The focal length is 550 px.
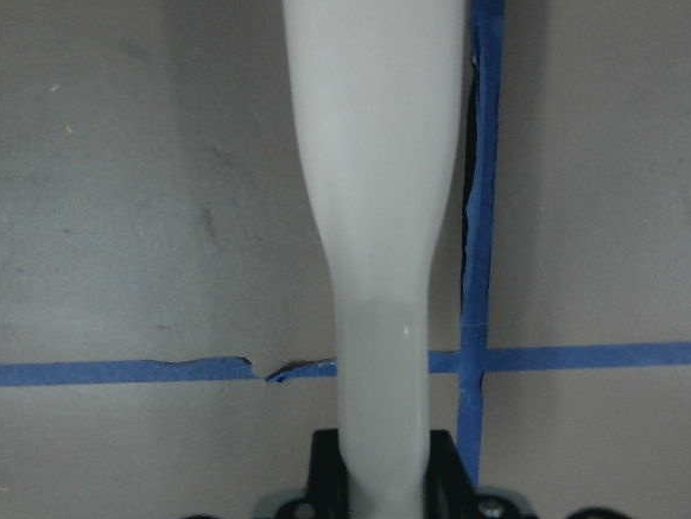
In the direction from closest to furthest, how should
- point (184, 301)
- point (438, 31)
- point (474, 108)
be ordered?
point (438, 31)
point (474, 108)
point (184, 301)

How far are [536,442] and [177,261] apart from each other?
156 mm

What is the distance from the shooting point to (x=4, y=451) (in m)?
0.23

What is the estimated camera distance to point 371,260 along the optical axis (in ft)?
0.43

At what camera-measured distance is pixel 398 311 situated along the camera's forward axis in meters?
0.13

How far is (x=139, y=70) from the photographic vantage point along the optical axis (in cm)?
17.1

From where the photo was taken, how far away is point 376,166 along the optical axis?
0.13 metres

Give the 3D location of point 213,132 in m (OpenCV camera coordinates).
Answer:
(-0.043, -0.041, 0.178)

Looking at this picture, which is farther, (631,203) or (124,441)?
(124,441)

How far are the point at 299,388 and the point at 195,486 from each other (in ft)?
0.22

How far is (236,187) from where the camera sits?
0.18 metres

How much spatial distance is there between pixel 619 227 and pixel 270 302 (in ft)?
0.41

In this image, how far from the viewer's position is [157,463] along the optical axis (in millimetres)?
227

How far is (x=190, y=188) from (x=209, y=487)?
129mm

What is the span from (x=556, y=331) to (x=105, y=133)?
17.1 centimetres

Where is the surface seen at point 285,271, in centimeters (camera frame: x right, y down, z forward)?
(-2.1, 0.4, 19.5)

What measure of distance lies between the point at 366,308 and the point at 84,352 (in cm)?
13.0

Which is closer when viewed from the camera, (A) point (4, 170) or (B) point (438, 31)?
(B) point (438, 31)

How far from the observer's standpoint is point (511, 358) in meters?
0.21

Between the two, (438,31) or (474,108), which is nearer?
(438,31)

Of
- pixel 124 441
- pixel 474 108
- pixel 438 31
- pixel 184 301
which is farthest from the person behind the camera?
pixel 124 441

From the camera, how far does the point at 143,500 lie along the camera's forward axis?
0.23m

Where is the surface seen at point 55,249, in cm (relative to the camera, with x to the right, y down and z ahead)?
(-10.2, -0.3, 19.3)
